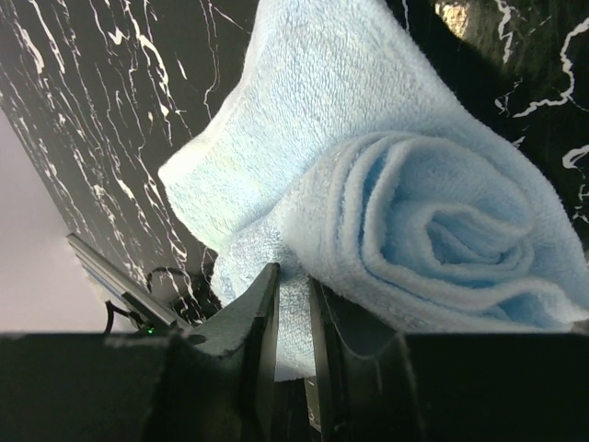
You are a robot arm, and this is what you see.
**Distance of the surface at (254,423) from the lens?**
approximately 6.9 cm

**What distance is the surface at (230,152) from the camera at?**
approximately 16.0 cm

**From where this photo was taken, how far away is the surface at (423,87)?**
approximately 10.3 cm

